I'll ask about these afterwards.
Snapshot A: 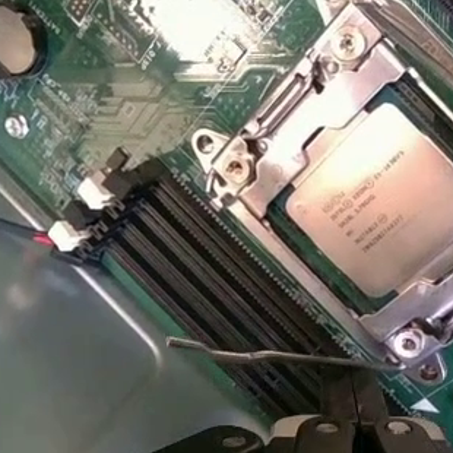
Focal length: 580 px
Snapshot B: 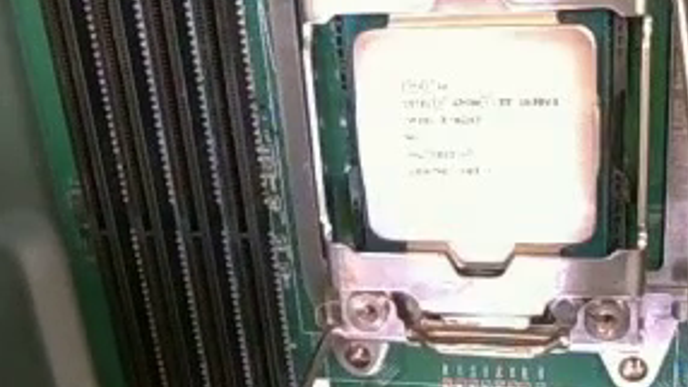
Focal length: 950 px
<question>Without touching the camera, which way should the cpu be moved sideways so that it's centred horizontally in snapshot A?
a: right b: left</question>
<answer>b</answer>
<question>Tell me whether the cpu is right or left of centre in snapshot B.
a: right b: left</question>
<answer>a</answer>
